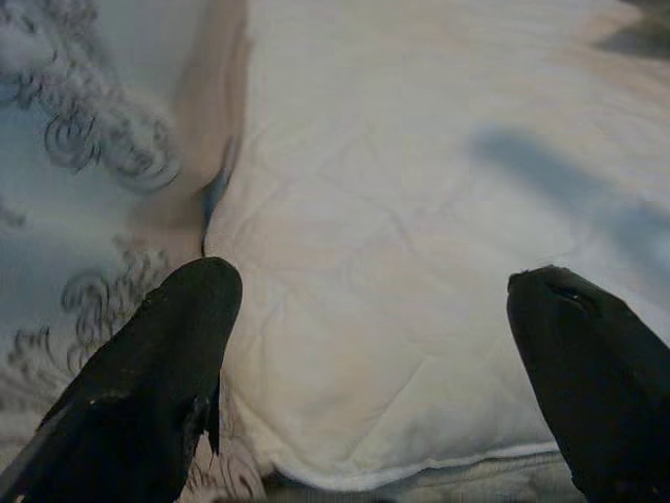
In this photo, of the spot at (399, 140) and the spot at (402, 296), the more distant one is the spot at (399, 140).
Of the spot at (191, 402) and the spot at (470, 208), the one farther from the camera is the spot at (470, 208).
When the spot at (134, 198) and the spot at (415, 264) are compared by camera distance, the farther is the spot at (415, 264).
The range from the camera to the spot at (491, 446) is 12.5 in.
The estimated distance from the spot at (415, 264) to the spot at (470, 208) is 2.9 in.
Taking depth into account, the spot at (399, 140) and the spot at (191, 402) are 15.4 in apart.
